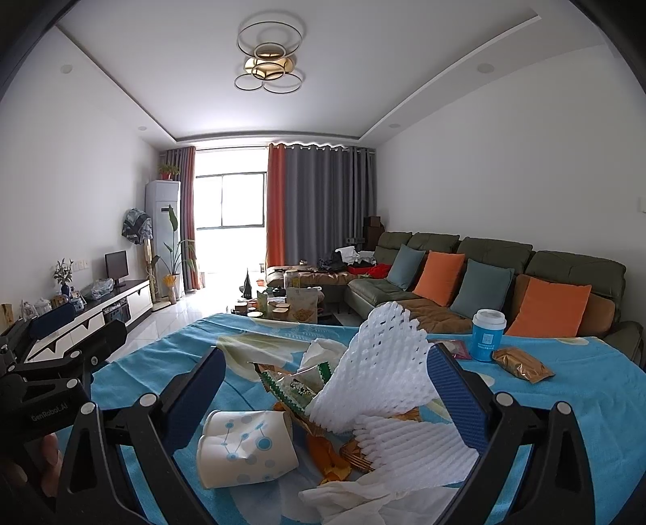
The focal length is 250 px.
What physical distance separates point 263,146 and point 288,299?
10.485 feet

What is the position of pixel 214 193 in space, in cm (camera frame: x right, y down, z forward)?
(-176.3, -139.0, 350.9)

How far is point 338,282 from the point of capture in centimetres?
247.1

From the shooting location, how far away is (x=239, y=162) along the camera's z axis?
3.46 metres

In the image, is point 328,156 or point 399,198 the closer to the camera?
point 399,198

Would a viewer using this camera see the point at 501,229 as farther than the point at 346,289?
No

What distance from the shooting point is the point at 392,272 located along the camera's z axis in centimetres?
233.5

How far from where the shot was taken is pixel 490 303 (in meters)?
1.23

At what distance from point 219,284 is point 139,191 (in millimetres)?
1967

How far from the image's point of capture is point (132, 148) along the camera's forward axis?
2.10 m

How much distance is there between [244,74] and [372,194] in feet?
9.00

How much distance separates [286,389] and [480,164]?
226.7 cm

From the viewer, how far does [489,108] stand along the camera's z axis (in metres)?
1.37

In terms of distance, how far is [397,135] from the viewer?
2.95m

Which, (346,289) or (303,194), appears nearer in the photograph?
(346,289)

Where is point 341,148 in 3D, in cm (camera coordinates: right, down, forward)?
(25.2, -211.4, 356.2)

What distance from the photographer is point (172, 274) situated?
2.93 m
